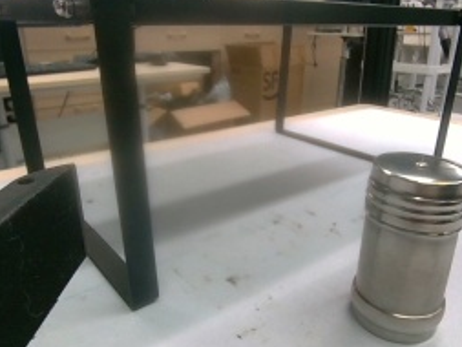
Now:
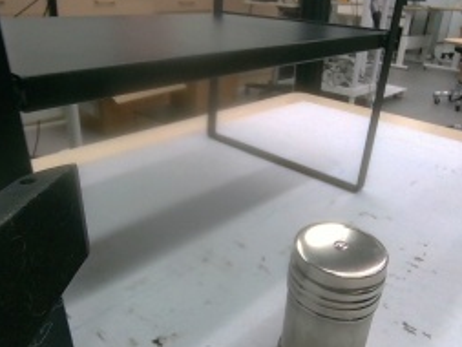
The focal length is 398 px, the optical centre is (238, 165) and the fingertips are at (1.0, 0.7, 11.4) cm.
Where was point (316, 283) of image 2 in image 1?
[397, 194]
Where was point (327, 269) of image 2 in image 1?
[409, 177]
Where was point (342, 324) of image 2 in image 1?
[424, 239]
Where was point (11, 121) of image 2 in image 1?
[124, 35]
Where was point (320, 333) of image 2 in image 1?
[400, 251]
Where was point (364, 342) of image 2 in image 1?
[447, 270]
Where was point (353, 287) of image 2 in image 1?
[436, 195]
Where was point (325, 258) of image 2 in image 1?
[407, 170]
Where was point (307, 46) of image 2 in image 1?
[379, 10]
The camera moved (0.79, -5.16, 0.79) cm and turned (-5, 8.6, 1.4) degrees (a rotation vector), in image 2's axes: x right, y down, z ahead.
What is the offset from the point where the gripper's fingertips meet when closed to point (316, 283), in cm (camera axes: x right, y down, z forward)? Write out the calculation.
Match in image 1: (397, 194)
Lens distortion: small
Corrected for the turn = (397, 194) rotated by (5, -8.6, -1.4) degrees = (331, 156)
Disparity in y = 156 - 283 = -127 px
Pixels from centre = 156 - 165 = -9 px
Depth = (focal length * move down - pixels from centre * move ahead) / disparity = (398 * (-5.16) - (-9) * 0.79) / (-127) = (-2053.68 - (-7.11)) / (-127) = -2046.57 / (-127) = 16.1 cm
Right of the camera = (x - centre x) * depth / focal length = (316 - 238) * 16.1 / 398 = 3.2 cm
Down from the camera = (y - centre y) * depth / focal length = (283 - 165) * 16.1 / 398 = 4.8 cm
From the fingertips = (right, down, depth) - fingertips = (3.2, 4.8, 16.1) - (1.0, 0.7, 11.4) = (2.2, 4.1, 4.7) cm
Between the fingers? no
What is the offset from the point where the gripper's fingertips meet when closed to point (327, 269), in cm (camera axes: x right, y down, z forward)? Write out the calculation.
Match in image 1: (409, 177)
Lens distortion: small
Corrected for the turn = (409, 177) rotated by (5, -8.6, -1.4) degrees = (342, 139)
Disparity in y = 139 - 269 = -130 px
Pixels from centre = 139 - 165 = -26 px
Depth = (focal length * move down - pixels from centre * move ahead) / disparity = (398 * (-5.16) - (-26) * 0.79) / (-130) = (-2053.68 - (-20.54)) / (-130) = -2033.14 / (-130) = 15.6 cm
Right of the camera = (x - centre x) * depth / focal length = (327 - 238) * 15.6 / 398 = 3.5 cm
Down from the camera = (y - centre y) * depth / focal length = (269 - 165) * 15.6 / 398 = 4.1 cm
From the fingertips = (right, down, depth) - fingertips = (3.5, 4.1, 15.6) - (1.0, 0.7, 11.4) = (2.5, 3.4, 4.2) cm
Between the fingers? no
